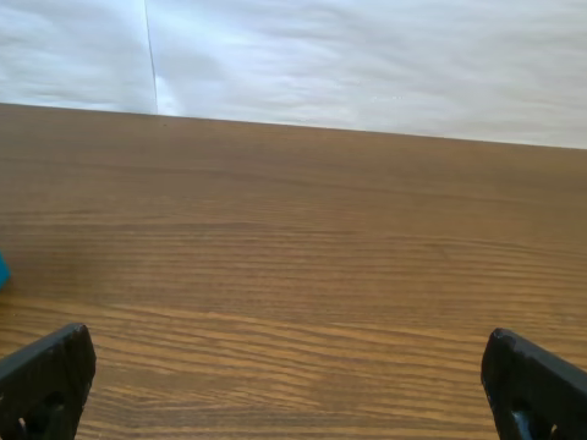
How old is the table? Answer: The photo can't show how old the table is.
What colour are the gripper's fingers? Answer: Black
Is it the case that the wooden table at (361, 243) lies farther from the camera than pixel (338, 141)? Answer: nope
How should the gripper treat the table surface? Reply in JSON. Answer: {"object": "table", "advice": "approach slowly and avoid scraping or pressing hard on the surface"}
distance the wooden table at (361, 243) and pixel (361, 303)
I need it in cm. Answer: 8.0
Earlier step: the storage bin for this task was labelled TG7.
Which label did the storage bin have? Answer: The storage bin was labelled TG7.
